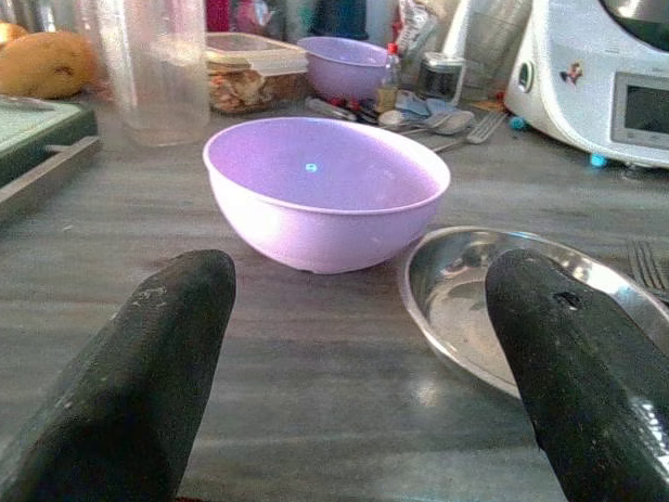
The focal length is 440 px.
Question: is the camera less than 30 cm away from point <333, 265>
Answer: Yes

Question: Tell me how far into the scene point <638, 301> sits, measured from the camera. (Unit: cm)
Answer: 22.5

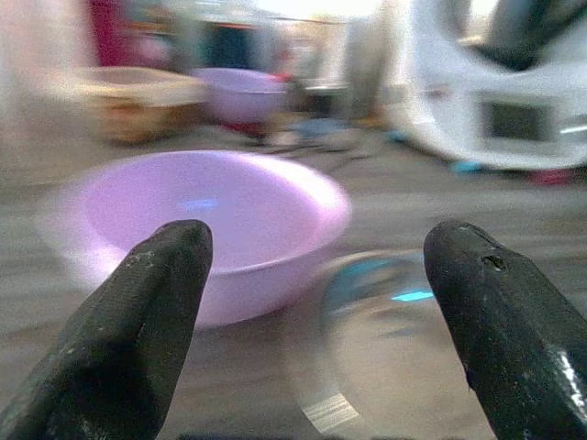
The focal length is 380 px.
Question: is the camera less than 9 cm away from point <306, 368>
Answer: No

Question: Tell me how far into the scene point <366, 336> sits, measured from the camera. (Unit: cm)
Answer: 19.3

